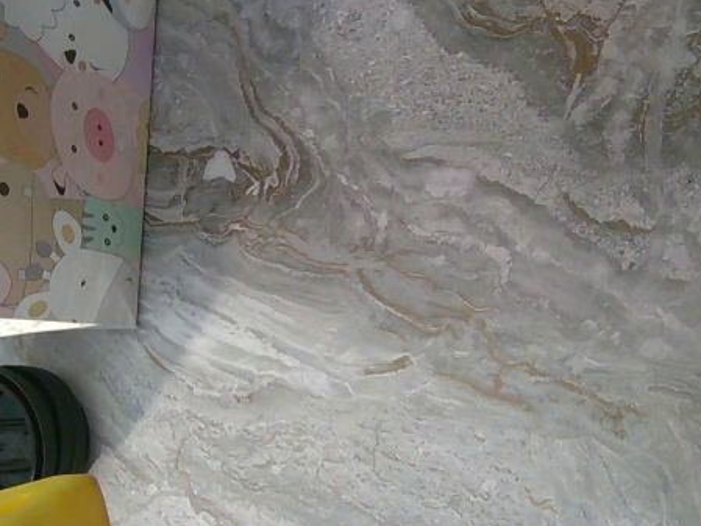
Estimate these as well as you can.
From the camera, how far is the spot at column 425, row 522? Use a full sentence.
The distance between the lens and the spot at column 425, row 522 is 27.2 cm.
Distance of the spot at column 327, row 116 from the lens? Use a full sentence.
The spot at column 327, row 116 lies at roughly 32.5 cm from the camera.
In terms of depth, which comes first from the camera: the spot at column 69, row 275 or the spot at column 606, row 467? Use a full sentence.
Between the spot at column 69, row 275 and the spot at column 606, row 467, the one closer to the camera is the spot at column 606, row 467.
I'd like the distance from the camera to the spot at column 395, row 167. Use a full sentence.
Looking through the camera, the spot at column 395, row 167 is about 30.4 cm away.
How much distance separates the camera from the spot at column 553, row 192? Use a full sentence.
The spot at column 553, row 192 lies at roughly 27.0 cm from the camera.
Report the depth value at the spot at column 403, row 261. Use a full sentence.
From where the picture was taken, the spot at column 403, row 261 is about 29.5 cm away.
